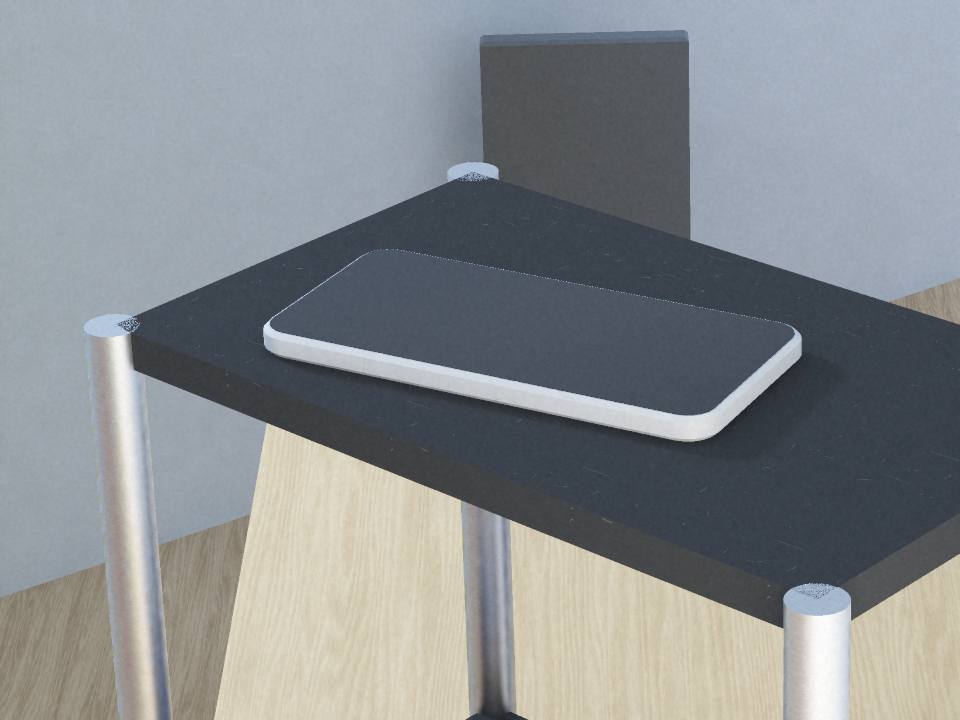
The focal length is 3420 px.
What's the length of the vector from the phone at 537,343 to the surface at 646,586? Reply in plain English.

Roughly 2.6 feet.

What is the distance between the surface at 425,109 and the surface at 513,82, measured point to point? Reply in plain English.

Roughly 0.4 feet in a straight line.

Say the depth of the phone at 537,343. Reply in plain English.

Depth: 3.3 feet.

